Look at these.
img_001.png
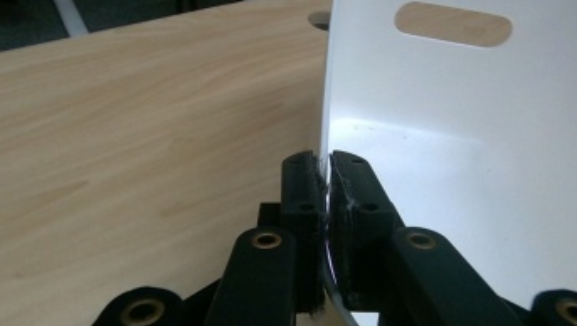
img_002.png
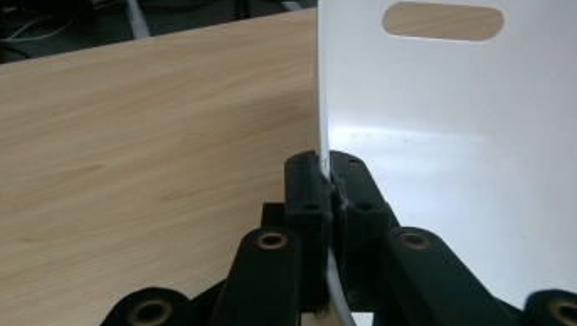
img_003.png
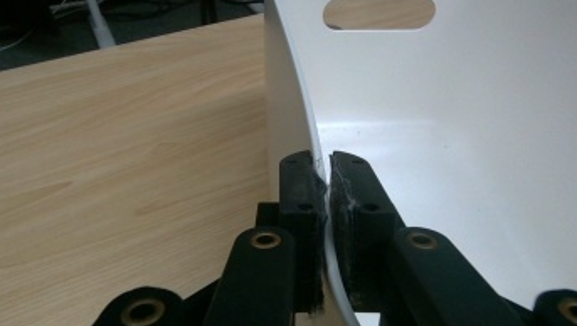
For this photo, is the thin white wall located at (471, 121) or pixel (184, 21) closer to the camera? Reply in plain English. The thin white wall located at (471, 121) is closer.
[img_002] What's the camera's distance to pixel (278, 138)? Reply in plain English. 31.8 cm.
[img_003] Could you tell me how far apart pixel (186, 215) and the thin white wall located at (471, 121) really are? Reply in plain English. Just about 23.1 cm.
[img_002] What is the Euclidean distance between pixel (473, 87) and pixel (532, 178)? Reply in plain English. That's roughly 7.6 cm.
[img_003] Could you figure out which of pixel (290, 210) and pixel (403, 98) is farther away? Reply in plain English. It would be pixel (403, 98).
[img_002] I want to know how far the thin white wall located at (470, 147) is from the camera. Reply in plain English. Maybe 27.9 cm.
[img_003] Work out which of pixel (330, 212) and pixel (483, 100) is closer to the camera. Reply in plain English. Pretty sure it's pixel (330, 212).
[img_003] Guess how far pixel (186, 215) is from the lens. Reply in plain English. Its depth is about 25.8 cm.
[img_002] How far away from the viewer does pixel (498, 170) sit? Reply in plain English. Around 26.9 cm.
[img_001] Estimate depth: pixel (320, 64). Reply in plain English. About 39.1 cm.
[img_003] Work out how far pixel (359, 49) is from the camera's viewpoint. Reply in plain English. The camera is 28.2 cm from pixel (359, 49).
